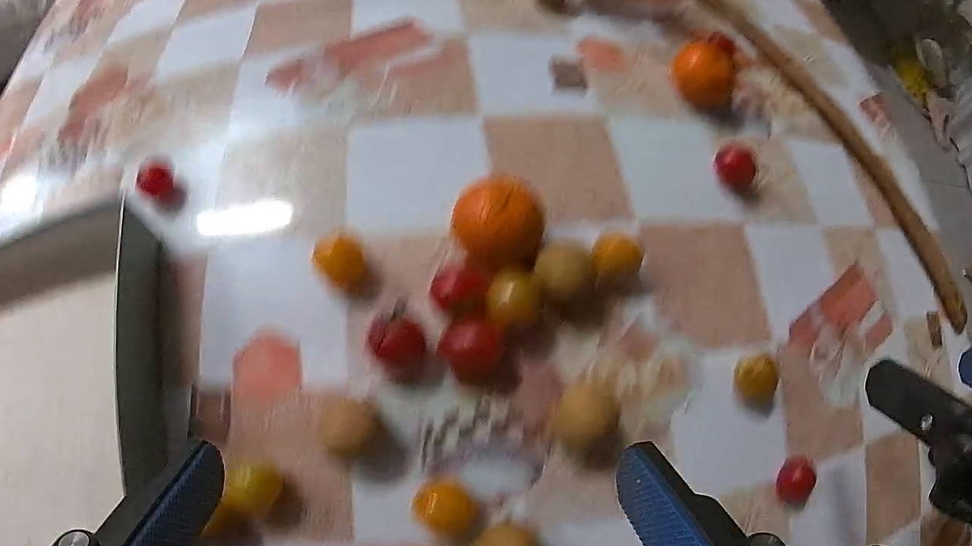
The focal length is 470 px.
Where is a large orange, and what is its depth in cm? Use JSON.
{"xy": [495, 217], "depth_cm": 17.1}
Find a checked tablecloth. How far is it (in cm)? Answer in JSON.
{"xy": [404, 165], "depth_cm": 21.1}
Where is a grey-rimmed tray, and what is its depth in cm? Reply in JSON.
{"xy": [29, 396], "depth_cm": 17.8}
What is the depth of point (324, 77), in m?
0.231
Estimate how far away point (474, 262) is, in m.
0.185
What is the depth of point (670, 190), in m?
0.204
